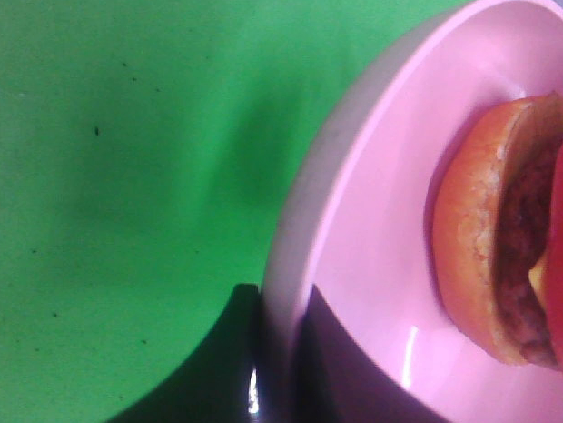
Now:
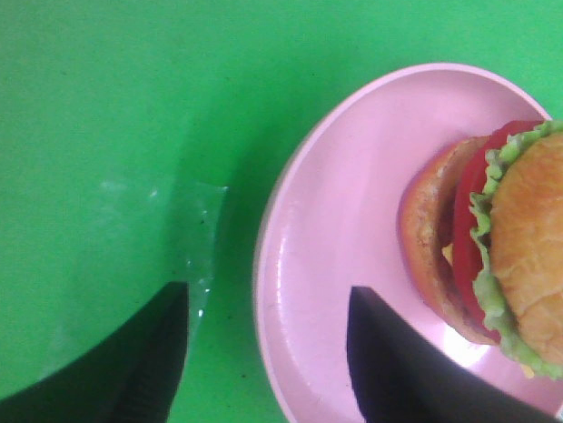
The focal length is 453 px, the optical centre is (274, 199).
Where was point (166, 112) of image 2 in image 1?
out of view
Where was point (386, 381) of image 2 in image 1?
on the gripper
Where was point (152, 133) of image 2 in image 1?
out of view
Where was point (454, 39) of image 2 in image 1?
out of view
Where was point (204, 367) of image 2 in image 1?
on the gripper
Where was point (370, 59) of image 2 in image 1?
out of view
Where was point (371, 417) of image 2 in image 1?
on the gripper
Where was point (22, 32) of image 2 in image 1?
out of view
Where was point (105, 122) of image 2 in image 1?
out of view
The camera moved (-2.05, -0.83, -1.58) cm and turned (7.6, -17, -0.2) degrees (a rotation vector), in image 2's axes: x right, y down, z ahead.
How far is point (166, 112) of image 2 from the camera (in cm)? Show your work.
Match in image 1: out of view, so can't triangulate
Depth by eye: about 20.5 cm
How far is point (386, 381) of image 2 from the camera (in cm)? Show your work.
Match in image 1: it moves with the camera, so can't triangulate
Depth by eye: about 8.6 cm
